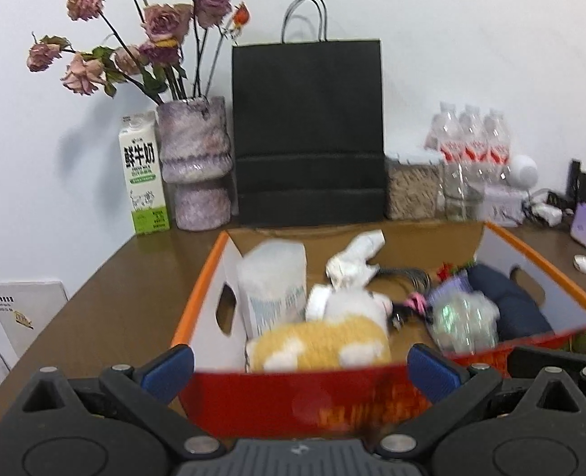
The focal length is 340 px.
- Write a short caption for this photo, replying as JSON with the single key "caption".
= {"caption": "An open box of assorted items on a dark table, with a vase of flowers and a black bag behind it"}
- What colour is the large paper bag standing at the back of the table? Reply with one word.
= Black
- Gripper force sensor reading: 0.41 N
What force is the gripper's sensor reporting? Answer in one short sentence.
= The gripper force sensor reads 0.41 N.
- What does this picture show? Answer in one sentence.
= A robot gripper faces an open box filled with assorted items on a dark brown table, with a vase of flowers, a carton, a bag and plastic bottles behind it.
- Need the farther of the spot at pixel x=397, y=454 and the open cardboard box seen at x=304, y=400 from the camera.
= open cardboard box seen at x=304, y=400
